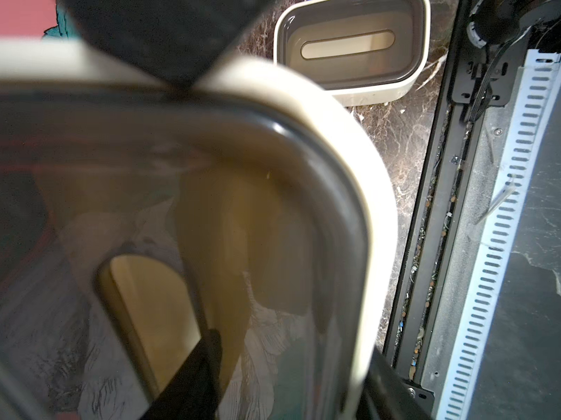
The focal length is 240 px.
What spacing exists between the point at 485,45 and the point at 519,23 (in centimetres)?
8.7

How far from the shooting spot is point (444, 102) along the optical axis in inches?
13.31

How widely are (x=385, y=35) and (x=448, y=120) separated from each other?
150 millimetres

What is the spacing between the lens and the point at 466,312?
0.356m

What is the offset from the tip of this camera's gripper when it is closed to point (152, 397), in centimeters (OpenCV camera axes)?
(-6.2, 3.6, 1.9)

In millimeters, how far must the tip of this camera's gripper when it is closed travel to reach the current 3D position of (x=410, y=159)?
351

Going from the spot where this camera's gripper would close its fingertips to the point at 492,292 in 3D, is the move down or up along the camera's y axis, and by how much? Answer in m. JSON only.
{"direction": "down", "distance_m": 0.064}

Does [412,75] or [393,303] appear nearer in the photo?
[412,75]

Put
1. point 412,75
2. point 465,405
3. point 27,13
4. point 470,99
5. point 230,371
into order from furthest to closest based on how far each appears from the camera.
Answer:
1. point 27,13
2. point 465,405
3. point 470,99
4. point 412,75
5. point 230,371

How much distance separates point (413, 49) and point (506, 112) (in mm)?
159

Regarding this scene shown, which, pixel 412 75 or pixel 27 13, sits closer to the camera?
pixel 412 75

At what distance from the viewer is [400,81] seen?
0.295 m

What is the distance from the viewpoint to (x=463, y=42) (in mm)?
315

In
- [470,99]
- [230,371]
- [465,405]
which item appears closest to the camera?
[230,371]

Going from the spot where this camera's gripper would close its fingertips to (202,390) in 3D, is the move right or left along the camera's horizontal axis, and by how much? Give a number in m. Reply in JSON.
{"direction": "left", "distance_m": 0.025}

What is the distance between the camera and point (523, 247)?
12.84 inches

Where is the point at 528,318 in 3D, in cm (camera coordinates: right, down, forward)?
(35.0, 14.3, 33.3)

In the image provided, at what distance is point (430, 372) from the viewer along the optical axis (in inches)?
14.96

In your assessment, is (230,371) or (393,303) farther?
(393,303)

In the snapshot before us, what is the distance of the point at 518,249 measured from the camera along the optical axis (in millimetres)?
328

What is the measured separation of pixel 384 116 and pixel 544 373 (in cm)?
41.2

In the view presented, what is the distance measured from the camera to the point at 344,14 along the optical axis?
30.4 cm

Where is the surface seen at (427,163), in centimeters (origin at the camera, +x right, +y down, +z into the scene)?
(22.3, -6.6, 35.2)

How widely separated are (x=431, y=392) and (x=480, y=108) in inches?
16.18

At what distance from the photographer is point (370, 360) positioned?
7.4cm

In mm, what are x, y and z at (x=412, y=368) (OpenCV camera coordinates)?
(216, 243, 390)

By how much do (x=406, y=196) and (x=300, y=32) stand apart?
274mm
